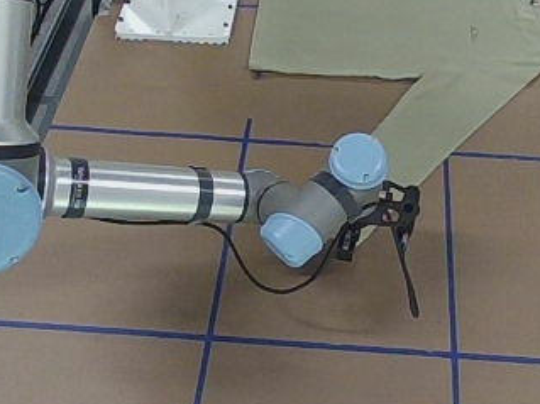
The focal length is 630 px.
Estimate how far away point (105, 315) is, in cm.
104.1
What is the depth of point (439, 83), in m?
1.34
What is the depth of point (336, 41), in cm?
141.1
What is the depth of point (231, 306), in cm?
105.3
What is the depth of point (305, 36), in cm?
142.3
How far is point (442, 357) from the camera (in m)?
1.00
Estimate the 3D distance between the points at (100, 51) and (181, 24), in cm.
18.8
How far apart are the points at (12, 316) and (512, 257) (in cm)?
85.6
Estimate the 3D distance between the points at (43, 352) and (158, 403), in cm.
21.3
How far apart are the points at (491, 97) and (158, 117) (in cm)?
69.6
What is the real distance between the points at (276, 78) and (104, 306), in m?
0.58
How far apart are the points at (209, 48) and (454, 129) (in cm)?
57.1
